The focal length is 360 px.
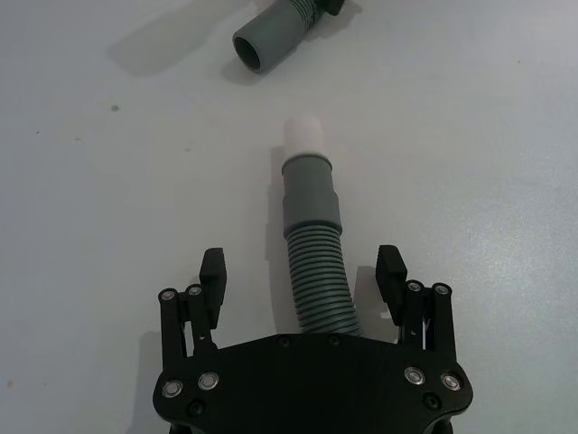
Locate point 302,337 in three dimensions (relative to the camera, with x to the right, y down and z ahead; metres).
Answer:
(0.004, 0.037, 0.111)

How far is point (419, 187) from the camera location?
0.684ft

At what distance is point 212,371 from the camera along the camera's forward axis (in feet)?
0.334

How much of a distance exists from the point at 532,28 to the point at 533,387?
283 millimetres

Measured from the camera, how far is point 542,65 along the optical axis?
0.888 ft

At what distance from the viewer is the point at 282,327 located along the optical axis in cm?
15.9

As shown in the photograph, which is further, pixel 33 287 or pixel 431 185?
pixel 431 185

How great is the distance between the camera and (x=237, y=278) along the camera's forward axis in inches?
6.67

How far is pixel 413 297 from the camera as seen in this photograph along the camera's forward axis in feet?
0.471

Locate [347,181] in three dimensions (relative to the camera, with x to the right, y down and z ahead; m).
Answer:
(0.034, -0.022, 0.206)

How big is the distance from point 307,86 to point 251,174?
87mm

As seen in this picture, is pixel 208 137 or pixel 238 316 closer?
pixel 238 316

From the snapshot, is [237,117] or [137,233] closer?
[137,233]

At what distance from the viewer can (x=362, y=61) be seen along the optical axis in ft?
0.873

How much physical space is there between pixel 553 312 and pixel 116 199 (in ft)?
0.752

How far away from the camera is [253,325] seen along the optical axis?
0.158 m

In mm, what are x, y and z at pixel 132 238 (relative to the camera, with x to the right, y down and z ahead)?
(-77, 10, 175)

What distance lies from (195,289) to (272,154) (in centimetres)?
9.8

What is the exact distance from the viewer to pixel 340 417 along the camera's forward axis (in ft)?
0.292

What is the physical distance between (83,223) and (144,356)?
75 millimetres

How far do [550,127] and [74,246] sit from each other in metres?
0.304
